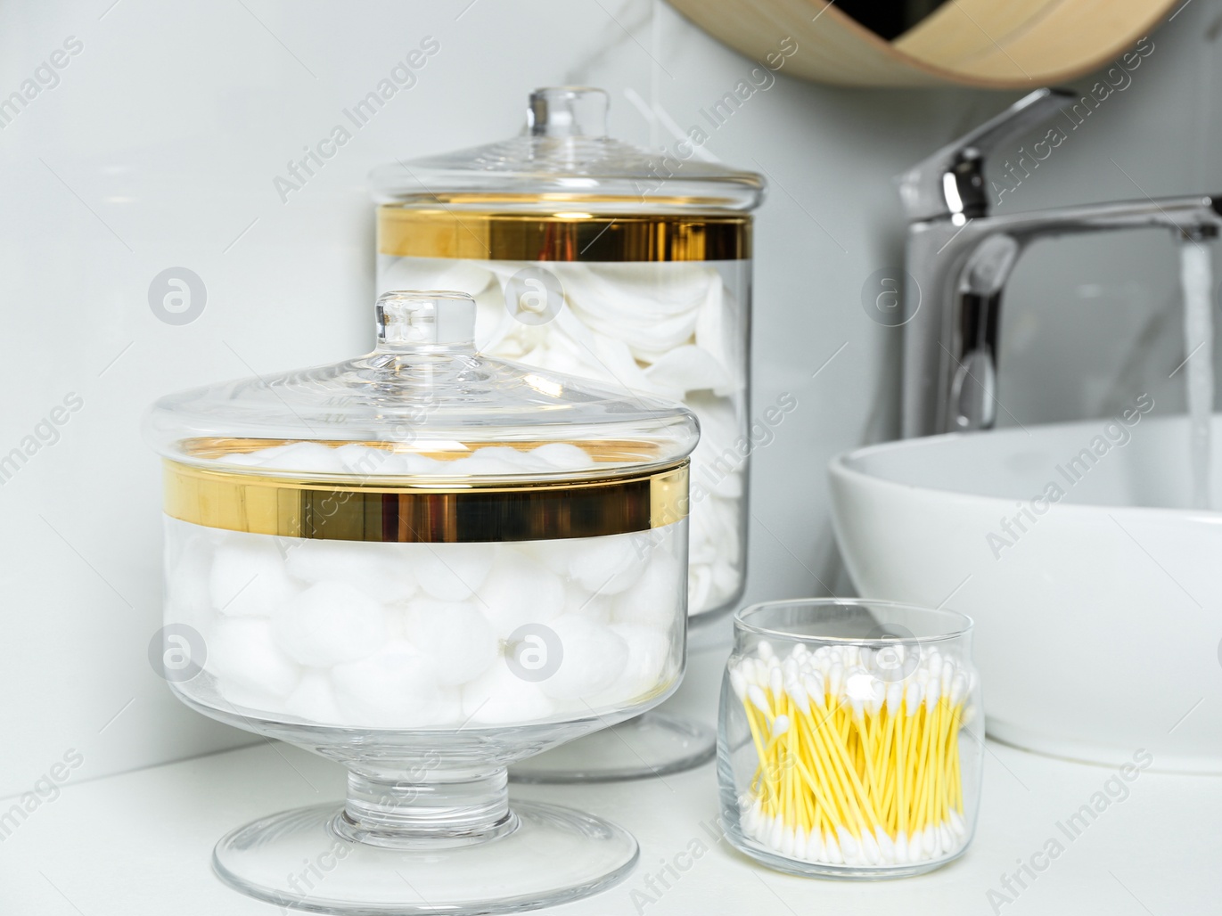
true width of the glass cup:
10cm
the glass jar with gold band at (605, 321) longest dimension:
29cm
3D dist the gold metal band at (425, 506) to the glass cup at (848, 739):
20cm
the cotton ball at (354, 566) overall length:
4cm
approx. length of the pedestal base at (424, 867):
16cm
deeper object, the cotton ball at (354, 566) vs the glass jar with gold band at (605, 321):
the glass jar with gold band
